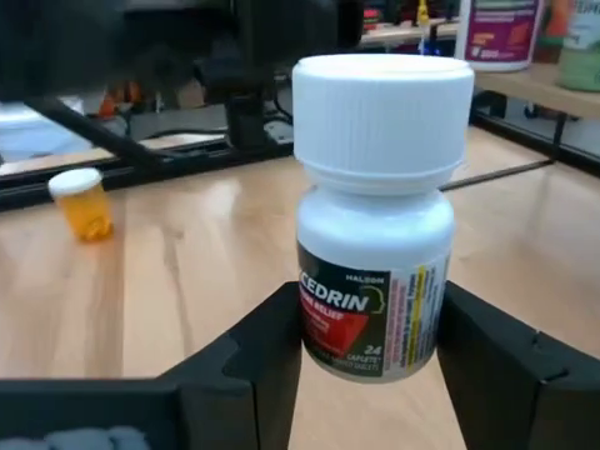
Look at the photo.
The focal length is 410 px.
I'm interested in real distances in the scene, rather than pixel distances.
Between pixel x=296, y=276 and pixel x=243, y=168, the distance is 26.1 cm.
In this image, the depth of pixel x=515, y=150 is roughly 55.2 cm.
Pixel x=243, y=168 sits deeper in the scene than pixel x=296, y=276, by 21.7 cm.
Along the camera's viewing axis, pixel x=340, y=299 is 8.1 cm out.
